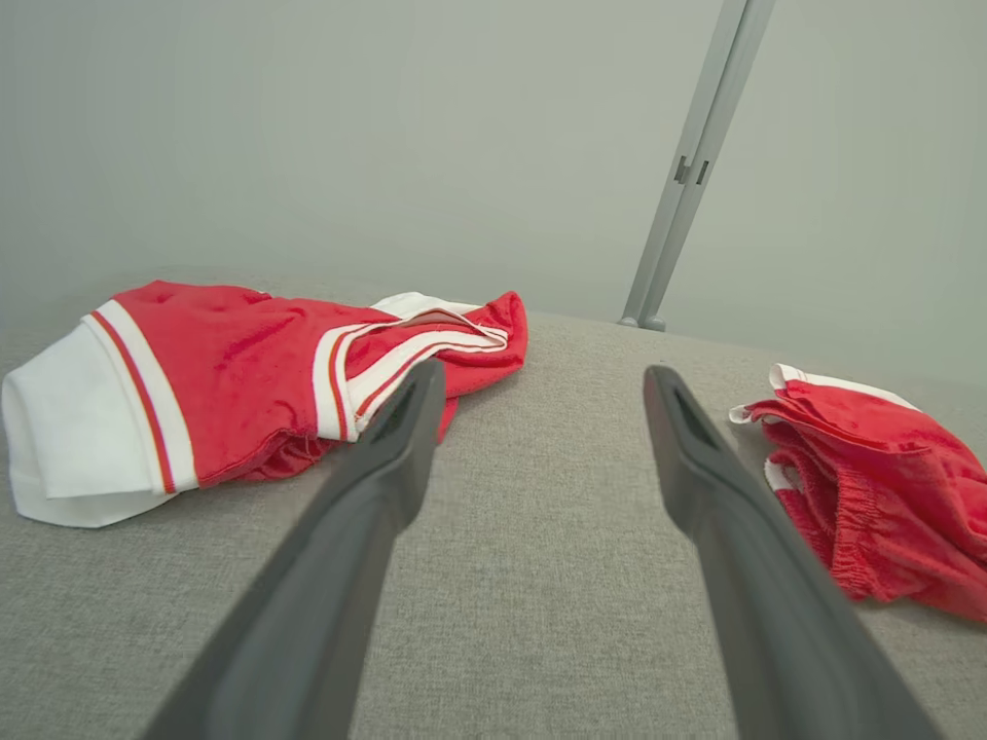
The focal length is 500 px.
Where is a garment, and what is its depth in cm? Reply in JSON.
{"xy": [211, 381], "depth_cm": 22.9}
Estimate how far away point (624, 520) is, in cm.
26.0
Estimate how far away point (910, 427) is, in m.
0.300
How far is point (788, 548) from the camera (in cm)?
6.5
